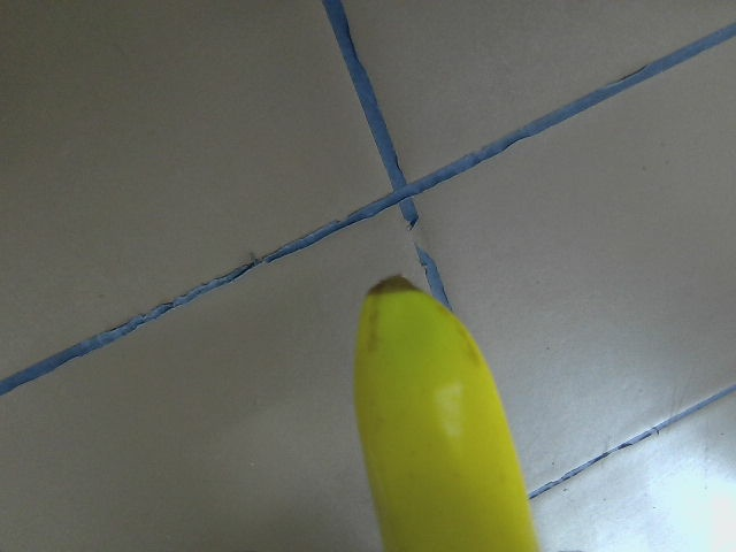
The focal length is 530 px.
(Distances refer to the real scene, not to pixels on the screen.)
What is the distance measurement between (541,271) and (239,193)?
0.810 feet

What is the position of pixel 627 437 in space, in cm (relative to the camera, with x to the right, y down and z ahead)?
(28.2, 17.3, 58.2)

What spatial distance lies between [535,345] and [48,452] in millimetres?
393

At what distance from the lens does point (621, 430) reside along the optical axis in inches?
22.57

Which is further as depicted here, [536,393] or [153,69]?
[536,393]

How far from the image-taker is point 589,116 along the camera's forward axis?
0.379 m

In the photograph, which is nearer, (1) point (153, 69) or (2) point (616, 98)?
(1) point (153, 69)

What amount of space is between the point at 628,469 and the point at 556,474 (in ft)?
0.338

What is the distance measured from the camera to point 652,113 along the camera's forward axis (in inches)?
15.46

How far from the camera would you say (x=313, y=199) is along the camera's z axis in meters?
0.349

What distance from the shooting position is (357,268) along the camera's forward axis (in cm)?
38.4

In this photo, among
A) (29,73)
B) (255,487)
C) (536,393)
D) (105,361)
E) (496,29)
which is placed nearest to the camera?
(29,73)

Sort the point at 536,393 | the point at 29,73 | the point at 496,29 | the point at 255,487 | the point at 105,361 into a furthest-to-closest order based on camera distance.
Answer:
the point at 536,393 → the point at 255,487 → the point at 105,361 → the point at 496,29 → the point at 29,73

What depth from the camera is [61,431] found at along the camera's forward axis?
377 millimetres

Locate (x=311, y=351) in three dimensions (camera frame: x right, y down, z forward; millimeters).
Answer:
(-44, 55, 406)

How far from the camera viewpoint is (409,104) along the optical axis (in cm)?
33.8

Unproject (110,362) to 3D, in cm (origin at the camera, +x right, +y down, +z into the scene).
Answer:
(-17.5, 5.7, 36.3)

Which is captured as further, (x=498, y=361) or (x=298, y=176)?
(x=498, y=361)

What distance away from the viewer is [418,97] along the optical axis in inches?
13.27

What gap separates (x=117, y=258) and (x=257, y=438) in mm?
186

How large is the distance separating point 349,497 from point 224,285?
25.4 centimetres

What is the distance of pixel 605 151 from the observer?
15.63 inches

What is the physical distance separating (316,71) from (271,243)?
11.1 cm
